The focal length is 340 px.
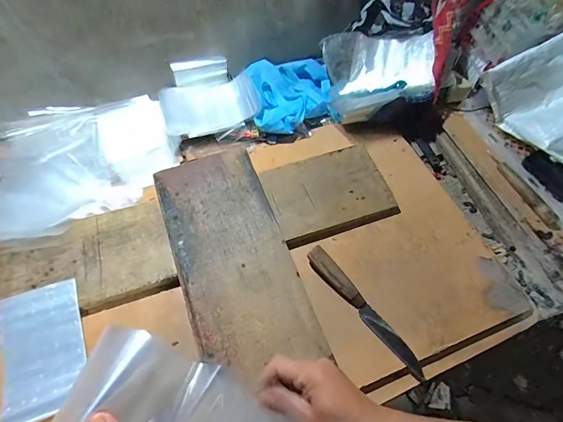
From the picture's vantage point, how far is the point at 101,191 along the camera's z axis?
26.02 inches

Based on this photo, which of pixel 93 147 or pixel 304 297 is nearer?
pixel 304 297

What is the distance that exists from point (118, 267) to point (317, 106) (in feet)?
1.732

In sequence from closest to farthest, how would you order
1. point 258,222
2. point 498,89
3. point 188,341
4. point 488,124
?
1. point 188,341
2. point 258,222
3. point 498,89
4. point 488,124

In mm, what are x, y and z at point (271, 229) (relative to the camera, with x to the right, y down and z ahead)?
(-18, 31, 592)

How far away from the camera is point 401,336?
560 mm

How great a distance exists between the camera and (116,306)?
0.567 metres

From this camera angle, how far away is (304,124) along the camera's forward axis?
76.1 cm

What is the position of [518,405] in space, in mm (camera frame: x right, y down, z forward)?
(824, 676, 1197)

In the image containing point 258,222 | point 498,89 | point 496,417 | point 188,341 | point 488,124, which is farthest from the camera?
point 496,417

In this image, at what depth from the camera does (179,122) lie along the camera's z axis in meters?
0.717

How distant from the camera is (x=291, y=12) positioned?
724 millimetres

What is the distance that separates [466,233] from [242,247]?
0.421m

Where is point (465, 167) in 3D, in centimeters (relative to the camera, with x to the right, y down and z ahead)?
(39.3, -9.4, 73.4)

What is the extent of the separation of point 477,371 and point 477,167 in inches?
34.88

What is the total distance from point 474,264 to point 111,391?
58.9 centimetres

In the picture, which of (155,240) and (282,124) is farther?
(282,124)

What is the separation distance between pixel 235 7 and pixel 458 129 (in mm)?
528

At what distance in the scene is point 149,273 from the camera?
57.1 centimetres

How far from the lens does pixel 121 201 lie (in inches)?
26.12

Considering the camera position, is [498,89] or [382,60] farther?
[382,60]

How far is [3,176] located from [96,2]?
1.211 feet

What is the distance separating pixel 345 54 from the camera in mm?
746
